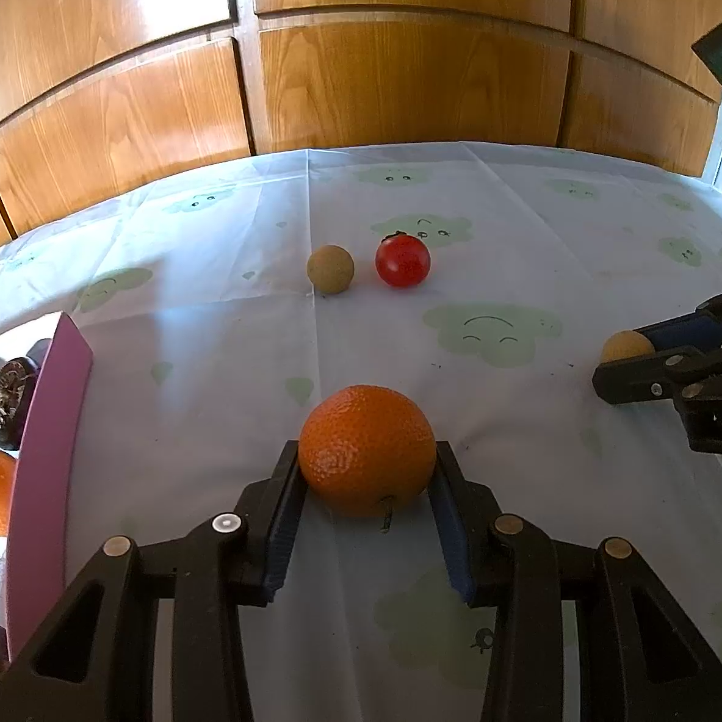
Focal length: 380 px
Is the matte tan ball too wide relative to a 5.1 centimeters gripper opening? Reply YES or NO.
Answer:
NO
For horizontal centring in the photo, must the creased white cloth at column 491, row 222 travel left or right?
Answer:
left
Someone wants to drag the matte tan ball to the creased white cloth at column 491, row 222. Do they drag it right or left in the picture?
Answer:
right
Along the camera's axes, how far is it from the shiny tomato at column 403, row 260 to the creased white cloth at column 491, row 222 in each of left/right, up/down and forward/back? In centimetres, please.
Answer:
6.9 right, then 4.6 up, then 6.1 forward
